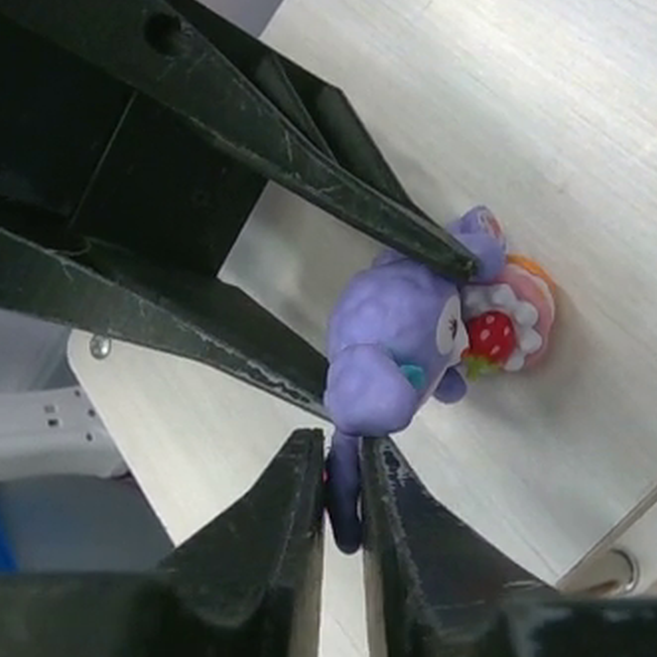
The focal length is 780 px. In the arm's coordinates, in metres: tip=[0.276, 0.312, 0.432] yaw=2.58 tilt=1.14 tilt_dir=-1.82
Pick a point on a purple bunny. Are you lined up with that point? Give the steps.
Purple bunny: pixel (397, 330)
Going straight down, the gripper lands at: (498, 442)
Offset right in the picture ≈ 0.005 m (measured in the arm's xy plane; from this camera angle, the point appears left of the landing spot)
Offset up in the picture ≈ 0.021 m
Picture right, in the arm's axes = (cos(yaw), sin(yaw)) = (cos(2.58), sin(2.58)) = (-0.846, 0.533)
Picture up, in the arm's axes = (-sin(yaw), cos(yaw)) = (-0.533, -0.846)
Move = offset right * picture right + offset up * picture up = 0.005 * (-0.846, 0.533) + 0.021 * (-0.533, -0.846) = (-0.015, -0.015) m
Target = tip + move = (0.276, 0.312) + (-0.015, -0.015) = (0.261, 0.297) m
Distance to move = sqrt((-0.015)^2 + (-0.015)^2) = 0.021 m
Lined up (within 0.02 m)? 0.021 >= 0.02, so no
